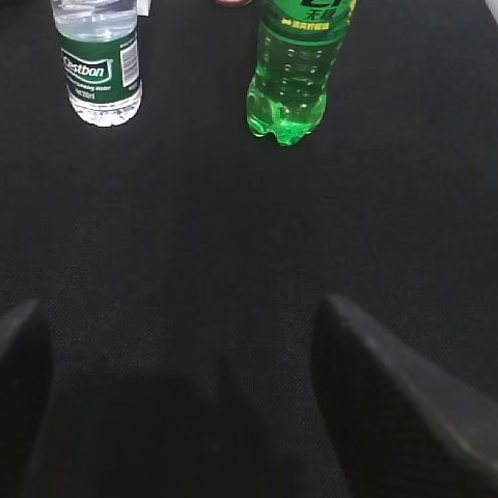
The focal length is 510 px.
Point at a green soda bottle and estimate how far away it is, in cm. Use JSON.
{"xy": [298, 68], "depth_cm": 27.5}
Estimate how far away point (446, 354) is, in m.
0.248
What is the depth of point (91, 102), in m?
0.322
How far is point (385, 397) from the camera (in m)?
0.083
